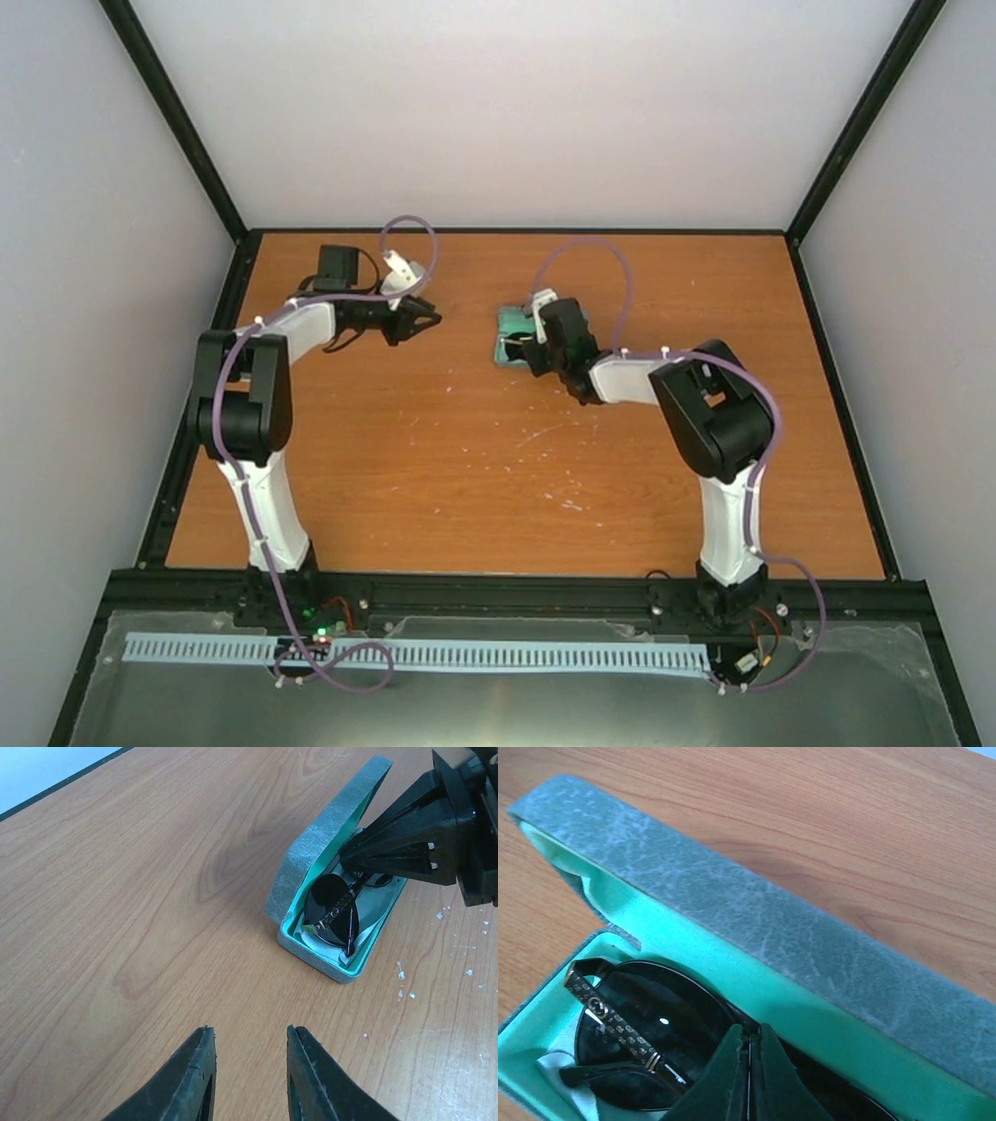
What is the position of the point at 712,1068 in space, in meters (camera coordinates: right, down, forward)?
(-0.007, 0.029, 0.065)

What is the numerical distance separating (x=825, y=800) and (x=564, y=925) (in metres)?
0.171

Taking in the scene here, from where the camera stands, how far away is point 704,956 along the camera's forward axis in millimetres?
105

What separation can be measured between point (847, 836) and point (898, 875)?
3.9cm

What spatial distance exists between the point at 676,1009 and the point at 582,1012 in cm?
3.9

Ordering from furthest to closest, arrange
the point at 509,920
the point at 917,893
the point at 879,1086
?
1. the point at 917,893
2. the point at 509,920
3. the point at 879,1086

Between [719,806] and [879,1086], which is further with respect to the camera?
[719,806]

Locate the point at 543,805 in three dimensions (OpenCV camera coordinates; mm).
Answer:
(-45, -28, 66)

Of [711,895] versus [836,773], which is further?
[836,773]

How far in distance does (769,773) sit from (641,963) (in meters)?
0.160

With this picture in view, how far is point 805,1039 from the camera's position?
10.0cm

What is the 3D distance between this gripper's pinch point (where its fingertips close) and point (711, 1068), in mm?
32

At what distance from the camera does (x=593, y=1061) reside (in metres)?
0.107

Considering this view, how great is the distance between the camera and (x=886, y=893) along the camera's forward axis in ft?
0.560

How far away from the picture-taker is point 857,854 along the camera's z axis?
18.1 centimetres

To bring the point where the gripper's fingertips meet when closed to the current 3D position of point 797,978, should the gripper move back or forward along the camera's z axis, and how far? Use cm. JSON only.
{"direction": "back", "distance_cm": 3.9}

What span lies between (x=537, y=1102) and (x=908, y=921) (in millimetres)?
180

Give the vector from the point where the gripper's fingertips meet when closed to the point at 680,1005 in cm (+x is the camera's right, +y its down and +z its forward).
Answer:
(-2.4, -0.7, 1.0)

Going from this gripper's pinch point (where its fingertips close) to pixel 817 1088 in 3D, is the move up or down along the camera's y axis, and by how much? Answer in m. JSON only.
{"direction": "down", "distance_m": 0.020}

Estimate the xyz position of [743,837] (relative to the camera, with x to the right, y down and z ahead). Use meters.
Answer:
(-0.002, -0.056, 0.178)

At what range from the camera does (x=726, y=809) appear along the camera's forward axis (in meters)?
0.187

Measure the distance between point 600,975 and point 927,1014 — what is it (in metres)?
0.103

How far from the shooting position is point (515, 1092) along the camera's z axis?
0.100 metres

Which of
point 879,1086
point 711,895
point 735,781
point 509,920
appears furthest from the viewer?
point 735,781

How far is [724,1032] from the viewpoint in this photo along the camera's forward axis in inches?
4.14

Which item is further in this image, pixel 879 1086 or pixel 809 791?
pixel 809 791

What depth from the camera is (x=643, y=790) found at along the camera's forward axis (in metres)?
0.187
